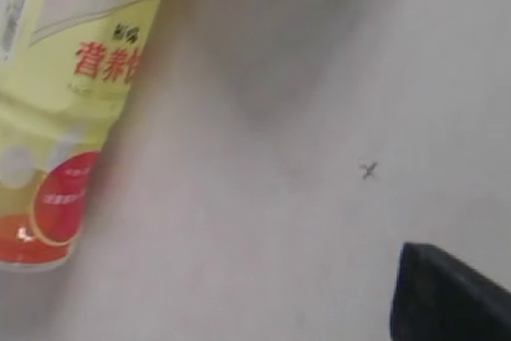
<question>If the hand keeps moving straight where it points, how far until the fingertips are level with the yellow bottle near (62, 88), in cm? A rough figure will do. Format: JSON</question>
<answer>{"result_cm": 14}</answer>
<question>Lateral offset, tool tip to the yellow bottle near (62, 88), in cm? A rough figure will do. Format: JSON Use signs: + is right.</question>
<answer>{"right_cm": -4}</answer>
